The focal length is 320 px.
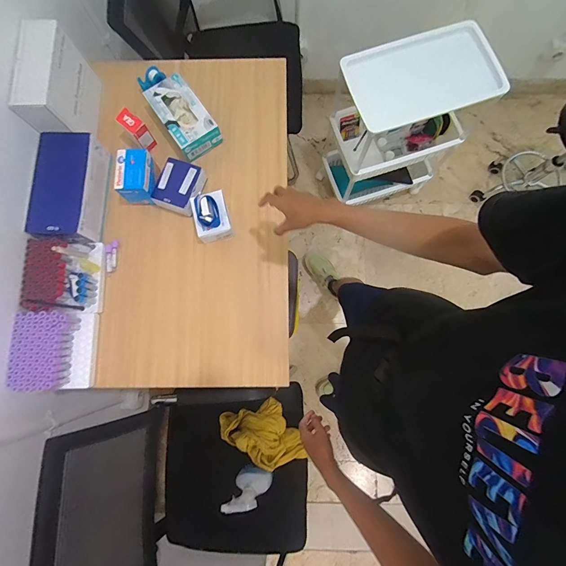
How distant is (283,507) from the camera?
3.300 ft

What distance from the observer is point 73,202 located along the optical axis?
2.698 feet

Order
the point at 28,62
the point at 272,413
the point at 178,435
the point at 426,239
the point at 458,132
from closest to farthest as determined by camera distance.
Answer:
the point at 426,239 < the point at 28,62 < the point at 272,413 < the point at 178,435 < the point at 458,132

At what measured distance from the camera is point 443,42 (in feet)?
3.130

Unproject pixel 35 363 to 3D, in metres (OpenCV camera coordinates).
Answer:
(-0.527, 0.170, 0.676)

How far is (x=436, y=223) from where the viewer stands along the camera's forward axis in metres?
0.431

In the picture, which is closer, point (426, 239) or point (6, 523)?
point (426, 239)

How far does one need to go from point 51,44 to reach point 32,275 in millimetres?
509

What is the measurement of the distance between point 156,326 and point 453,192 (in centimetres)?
147.6

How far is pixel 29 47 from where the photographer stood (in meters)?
0.688

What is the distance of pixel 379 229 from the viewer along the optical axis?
0.490 m

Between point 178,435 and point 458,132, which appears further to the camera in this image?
point 458,132

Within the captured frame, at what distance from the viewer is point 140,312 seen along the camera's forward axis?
78.6cm

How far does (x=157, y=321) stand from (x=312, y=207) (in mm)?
493

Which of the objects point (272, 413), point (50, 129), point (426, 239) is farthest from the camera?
point (272, 413)

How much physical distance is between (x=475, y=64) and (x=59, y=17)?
124.4cm

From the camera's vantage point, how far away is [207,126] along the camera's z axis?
31.07 inches

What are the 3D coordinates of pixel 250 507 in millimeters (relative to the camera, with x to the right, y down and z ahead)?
(-80, 554, 785)

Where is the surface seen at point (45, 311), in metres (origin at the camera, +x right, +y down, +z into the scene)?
(-0.522, 0.063, 0.699)

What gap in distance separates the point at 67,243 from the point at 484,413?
84.4cm

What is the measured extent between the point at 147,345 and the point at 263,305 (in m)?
0.299

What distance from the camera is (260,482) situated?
0.917 meters

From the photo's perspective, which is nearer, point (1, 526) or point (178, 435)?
point (1, 526)
